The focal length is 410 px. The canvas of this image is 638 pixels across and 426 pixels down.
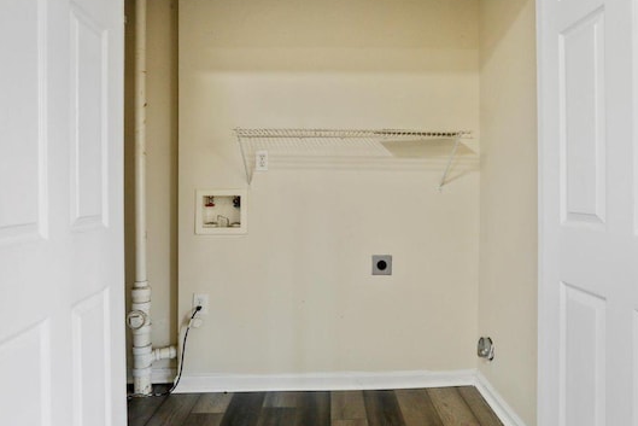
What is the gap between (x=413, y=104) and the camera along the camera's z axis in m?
2.38

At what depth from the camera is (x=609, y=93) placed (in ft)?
3.27

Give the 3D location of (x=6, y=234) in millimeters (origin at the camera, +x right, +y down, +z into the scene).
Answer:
(-630, 43, 881)

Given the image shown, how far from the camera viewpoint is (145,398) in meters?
2.37

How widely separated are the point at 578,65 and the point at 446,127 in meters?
1.25

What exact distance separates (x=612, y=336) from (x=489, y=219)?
4.17ft

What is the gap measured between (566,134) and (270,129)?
1.60 metres

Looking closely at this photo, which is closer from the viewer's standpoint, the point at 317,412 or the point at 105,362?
the point at 105,362

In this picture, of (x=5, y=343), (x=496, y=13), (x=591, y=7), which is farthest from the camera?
(x=496, y=13)

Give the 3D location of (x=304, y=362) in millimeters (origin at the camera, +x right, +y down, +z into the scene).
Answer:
(-79, 868, 2441)

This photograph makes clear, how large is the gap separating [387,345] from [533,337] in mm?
885

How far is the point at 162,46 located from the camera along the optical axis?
8.13 ft

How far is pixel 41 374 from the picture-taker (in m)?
1.02

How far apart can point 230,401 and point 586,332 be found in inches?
72.7

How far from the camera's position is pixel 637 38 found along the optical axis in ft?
2.98

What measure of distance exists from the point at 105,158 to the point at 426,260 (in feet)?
5.80

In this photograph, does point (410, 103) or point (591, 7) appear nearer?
point (591, 7)

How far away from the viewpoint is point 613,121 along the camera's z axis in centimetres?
99

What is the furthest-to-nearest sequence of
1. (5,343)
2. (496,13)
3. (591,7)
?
(496,13) > (591,7) > (5,343)

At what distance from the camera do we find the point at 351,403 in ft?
7.37

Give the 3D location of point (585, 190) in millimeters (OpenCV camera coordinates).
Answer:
(746, -64, 1108)

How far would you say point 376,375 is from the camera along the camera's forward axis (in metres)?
2.42
